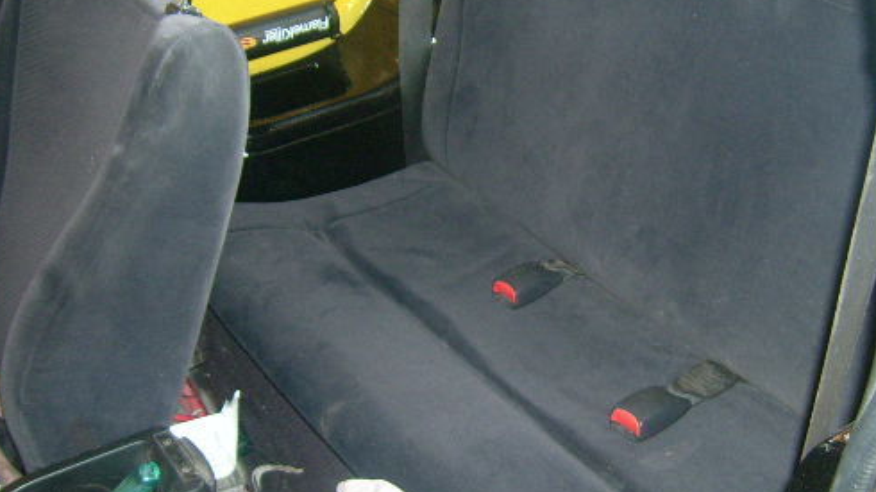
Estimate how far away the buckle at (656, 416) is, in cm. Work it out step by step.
Edge pixels: (609, 420), (693, 403)
Physical size ~ 9.4 cm
Size in the image = sqrt((693 - 609)**2 + (420 - 403)**2) = 86 px
Focal length ~ 1160 px
Depth = focal length * physical size / size in the image = 1160 * 9.4 / 86 = 126.8 cm
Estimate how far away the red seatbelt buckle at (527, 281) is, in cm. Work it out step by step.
Edge pixels: (497, 299), (564, 262)
Physical size ~ 9.8 cm
Size in the image = sqrt((564 - 497)**2 + (299 - 262)**2) = 77 px
Depth = focal length * physical size / size in the image = 1160 * 9.8 / 77 = 147.6 cm
